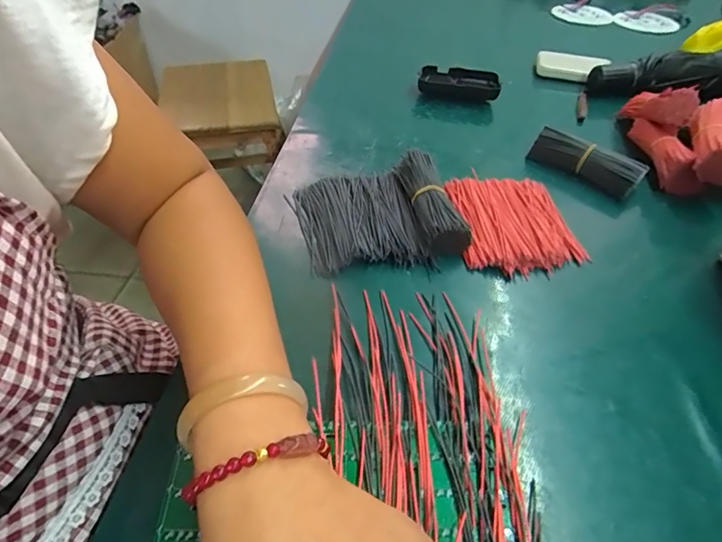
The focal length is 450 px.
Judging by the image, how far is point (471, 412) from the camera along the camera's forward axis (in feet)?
0.942

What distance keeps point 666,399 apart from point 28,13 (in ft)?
1.349

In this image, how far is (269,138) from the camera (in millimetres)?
1025

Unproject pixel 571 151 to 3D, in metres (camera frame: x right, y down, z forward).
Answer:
(0.230, -0.131, 0.489)

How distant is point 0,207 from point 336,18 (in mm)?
1481

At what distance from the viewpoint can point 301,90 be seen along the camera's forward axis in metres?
1.269

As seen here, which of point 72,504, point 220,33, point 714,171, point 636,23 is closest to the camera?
point 72,504

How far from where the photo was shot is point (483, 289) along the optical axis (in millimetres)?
372

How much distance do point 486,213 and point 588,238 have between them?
0.391 feet

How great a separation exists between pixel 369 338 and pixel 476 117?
385 mm

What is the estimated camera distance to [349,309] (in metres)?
0.345

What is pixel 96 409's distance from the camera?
0.289 metres

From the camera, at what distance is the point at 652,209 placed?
1.473 feet

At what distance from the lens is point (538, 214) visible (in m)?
0.426

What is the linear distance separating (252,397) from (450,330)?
18.1 centimetres

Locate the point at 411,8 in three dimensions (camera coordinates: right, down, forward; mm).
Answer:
(133, -691, 1176)

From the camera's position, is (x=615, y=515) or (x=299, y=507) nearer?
(x=299, y=507)

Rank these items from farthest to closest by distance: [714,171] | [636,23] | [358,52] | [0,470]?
1. [358,52]
2. [636,23]
3. [714,171]
4. [0,470]

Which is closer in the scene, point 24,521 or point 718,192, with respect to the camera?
point 24,521

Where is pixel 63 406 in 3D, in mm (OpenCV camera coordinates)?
(-184, 84, 276)

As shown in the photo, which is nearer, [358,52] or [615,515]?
[615,515]

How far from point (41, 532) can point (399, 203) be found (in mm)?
347

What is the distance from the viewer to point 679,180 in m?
0.451
